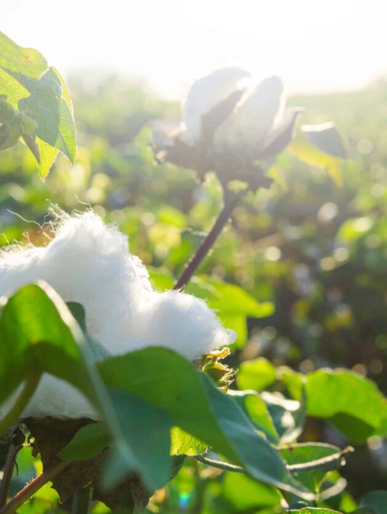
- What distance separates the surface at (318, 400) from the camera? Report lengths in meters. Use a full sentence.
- From the lens, the surface at (318, 400) is about 0.486 m away.
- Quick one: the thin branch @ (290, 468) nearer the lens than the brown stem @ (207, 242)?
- Yes.
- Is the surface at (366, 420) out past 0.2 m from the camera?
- Yes.
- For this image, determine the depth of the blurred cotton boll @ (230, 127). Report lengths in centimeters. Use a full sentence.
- The z-distance from the camera to the blurred cotton boll @ (230, 127) is 44.1 cm.
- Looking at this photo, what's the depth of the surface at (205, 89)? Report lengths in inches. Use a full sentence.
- In camera coordinates, the surface at (205, 89) has a depth of 16.9 in.
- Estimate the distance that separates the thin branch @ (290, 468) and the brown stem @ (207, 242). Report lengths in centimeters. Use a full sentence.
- The actual distance between the thin branch @ (290, 468) and the brown stem @ (207, 242) is close to 11.5 cm.
